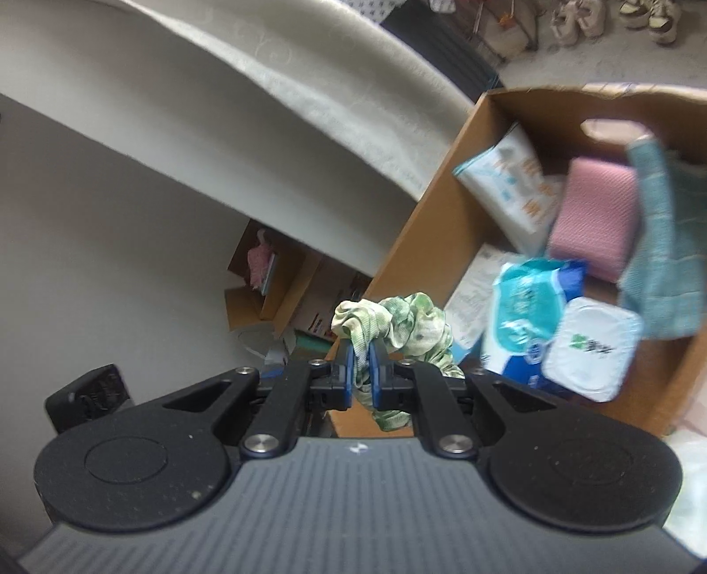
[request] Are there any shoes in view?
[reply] Yes, there are shoes on the floor at the top of the photo.
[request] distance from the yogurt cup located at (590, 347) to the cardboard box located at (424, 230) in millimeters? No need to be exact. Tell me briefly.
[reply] Around 214 millimetres, point to point.
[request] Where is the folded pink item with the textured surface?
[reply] It is in the cardboard box, next to the blue cloth.
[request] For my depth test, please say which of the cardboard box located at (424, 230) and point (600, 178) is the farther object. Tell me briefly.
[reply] It's the cardboard box located at (424, 230).
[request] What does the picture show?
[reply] A black and grey gripper holds a green and white scrunchie by a cardboard box containing packets, a white tub, a folded pink item and a blue cloth.
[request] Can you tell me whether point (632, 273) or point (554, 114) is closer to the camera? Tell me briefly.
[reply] The nearer one is point (632, 273).
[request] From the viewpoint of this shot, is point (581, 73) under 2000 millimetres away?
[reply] yep
